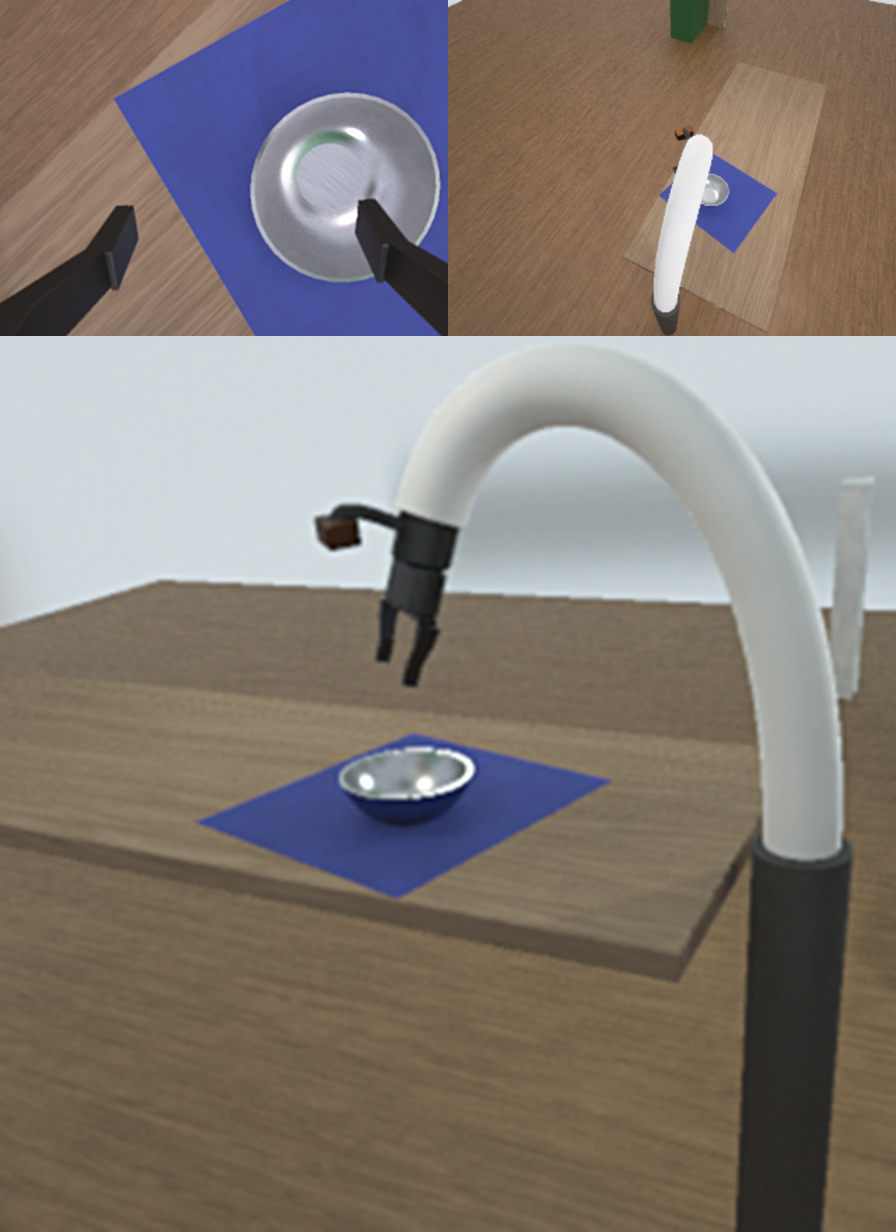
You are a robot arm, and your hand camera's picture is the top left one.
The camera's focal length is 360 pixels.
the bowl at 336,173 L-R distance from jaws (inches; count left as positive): -3.1
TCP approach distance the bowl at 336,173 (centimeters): 16.7
